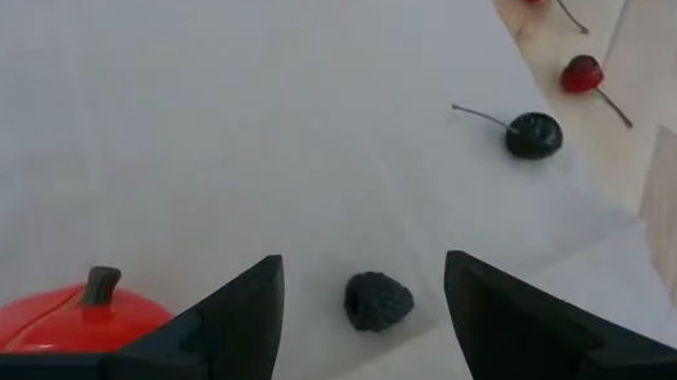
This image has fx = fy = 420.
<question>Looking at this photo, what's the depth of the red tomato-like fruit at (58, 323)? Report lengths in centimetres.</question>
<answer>11.1 centimetres</answer>
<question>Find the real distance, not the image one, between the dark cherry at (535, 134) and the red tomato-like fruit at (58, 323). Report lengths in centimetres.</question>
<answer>20.8 centimetres</answer>
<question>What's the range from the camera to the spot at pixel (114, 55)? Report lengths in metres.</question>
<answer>0.190 metres</answer>
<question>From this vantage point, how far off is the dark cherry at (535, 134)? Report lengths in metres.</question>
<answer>0.204 metres</answer>
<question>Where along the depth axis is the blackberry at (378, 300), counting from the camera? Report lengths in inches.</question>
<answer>6.4 inches</answer>
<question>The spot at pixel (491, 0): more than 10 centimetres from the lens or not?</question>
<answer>yes</answer>
